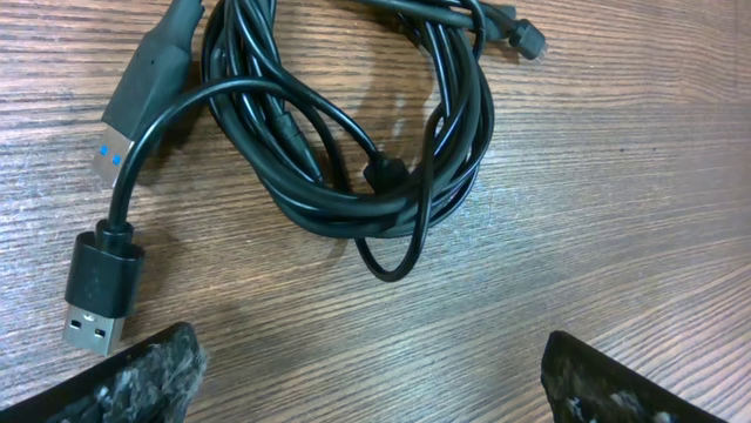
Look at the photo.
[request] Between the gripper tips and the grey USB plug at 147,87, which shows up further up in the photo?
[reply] the grey USB plug at 147,87
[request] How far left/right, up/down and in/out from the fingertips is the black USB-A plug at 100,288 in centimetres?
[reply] left: 6.2cm, then up: 1.9cm, then back: 0.1cm
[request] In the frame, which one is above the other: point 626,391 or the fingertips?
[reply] the fingertips
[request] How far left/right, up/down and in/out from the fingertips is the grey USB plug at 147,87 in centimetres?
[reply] left: 5.3cm, then up: 5.9cm, then forward: 2.2cm
